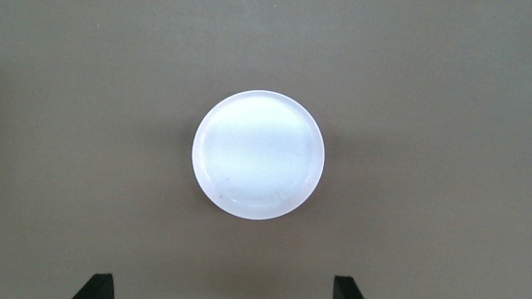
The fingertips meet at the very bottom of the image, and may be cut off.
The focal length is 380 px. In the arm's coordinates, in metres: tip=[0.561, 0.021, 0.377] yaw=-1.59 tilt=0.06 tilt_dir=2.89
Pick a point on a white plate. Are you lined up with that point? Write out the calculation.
White plate: pixel (259, 149)
Where the gripper would land: (245, 145)
Error right in the picture ≈ 0.020 m
Error up in the picture ≈ -0.007 m
Picture right, in the arm's axes = (cos(yaw), sin(yaw)) = (cos(-1.59), sin(-1.59)) = (-0.019, -1.000)
Picture up, in the arm's axes = (-sin(yaw), cos(yaw)) = (1.000, -0.019)
Move = error right · picture right + error up · picture up = 0.020 · (-0.019, -1.000) + (-0.007) · (1.000, -0.019) = (-0.007, -0.020) m
New position = tip + move = (0.561, 0.021) + (-0.007, -0.020) = (0.554, 0.001) m
Distance to move = √((-0.007)² + (-0.020)²) = 0.021 m
Lined up (within 0.02 m)? 0.021 ≥ 0.02, so no
